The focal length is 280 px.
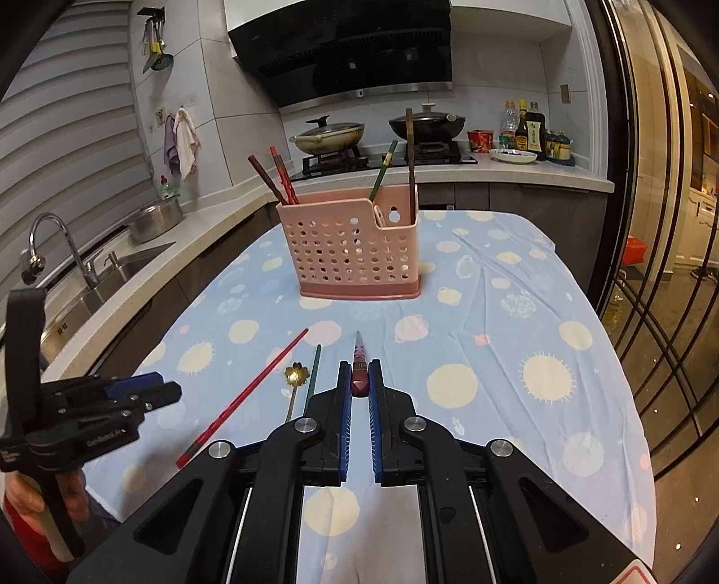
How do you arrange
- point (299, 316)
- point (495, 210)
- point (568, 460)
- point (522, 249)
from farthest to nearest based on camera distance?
point (495, 210) → point (522, 249) → point (299, 316) → point (568, 460)

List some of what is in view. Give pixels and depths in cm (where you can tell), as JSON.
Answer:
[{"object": "dark red chopstick", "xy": [358, 360]}, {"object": "pink utensil basket", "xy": [355, 252], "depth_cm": 35.9}, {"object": "blue spotted cloth", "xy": [517, 360], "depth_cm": 26.6}, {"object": "sink", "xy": [113, 274]}]

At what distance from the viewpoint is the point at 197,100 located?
0.731 metres

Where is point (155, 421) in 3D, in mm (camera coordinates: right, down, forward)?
(-259, 151, 256)

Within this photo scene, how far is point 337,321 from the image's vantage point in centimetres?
36.7

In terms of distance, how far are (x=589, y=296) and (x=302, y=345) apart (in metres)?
1.243

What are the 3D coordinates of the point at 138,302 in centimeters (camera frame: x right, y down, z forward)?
(-48.0, 0.0, 45.9)

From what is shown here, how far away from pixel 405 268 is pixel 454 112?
1230mm

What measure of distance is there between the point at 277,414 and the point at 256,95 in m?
1.401

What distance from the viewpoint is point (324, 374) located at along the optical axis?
0.970 feet

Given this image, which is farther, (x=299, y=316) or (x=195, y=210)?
(x=195, y=210)

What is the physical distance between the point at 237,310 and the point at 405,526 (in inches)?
15.29

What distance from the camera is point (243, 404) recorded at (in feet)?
0.898

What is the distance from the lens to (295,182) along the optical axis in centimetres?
99.5

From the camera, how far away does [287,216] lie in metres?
0.354

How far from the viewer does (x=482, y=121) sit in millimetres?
1090

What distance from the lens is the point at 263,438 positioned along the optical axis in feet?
0.781

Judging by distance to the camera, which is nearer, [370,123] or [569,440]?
[569,440]
